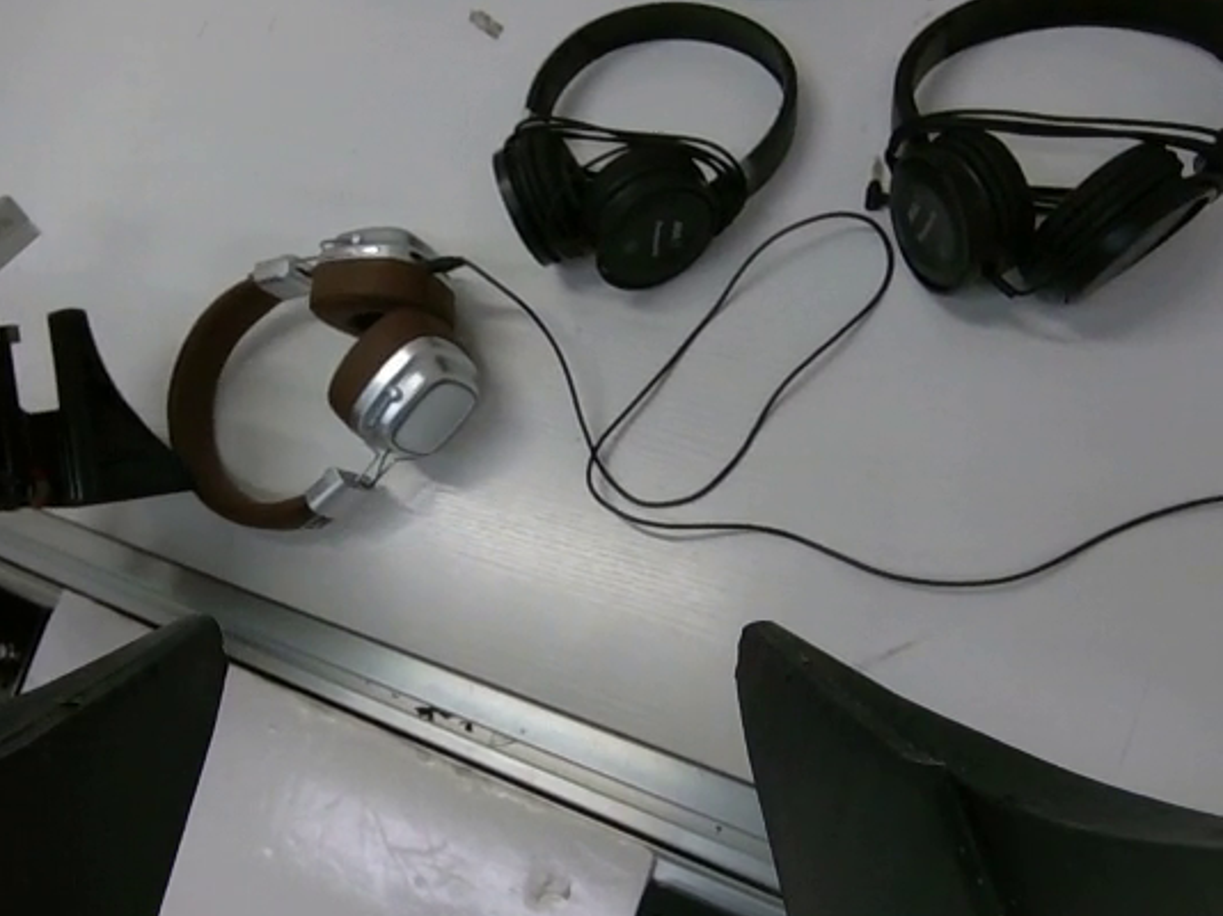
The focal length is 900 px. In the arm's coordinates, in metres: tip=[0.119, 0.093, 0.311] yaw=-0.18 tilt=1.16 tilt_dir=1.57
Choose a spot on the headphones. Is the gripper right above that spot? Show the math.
Headphones: at (651, 202)
Where the gripper would land: (746, 716)
Gap right in the image: about -0.021 m
Gap up in the image: about 0.237 m
Image right, in the arm's axes = (cos(yaw), sin(yaw)) = (cos(-0.18), sin(-0.18)) = (0.984, -0.179)
Image up, in the arm's axes = (-sin(yaw), cos(yaw)) = (0.179, 0.984)
Move = gap right * image right + gap up * image up = -0.021 * (0.984, -0.179) + 0.237 * (0.179, 0.984) = (0.022, 0.237) m
New position = tip + move = (0.119, 0.093) + (0.022, 0.237) = (0.141, 0.330) m
Distance to move = sqrt(0.022^2 + 0.237^2) = 0.238 m
Lined up (within 0.02 m)? 0.238 >= 0.02, so no
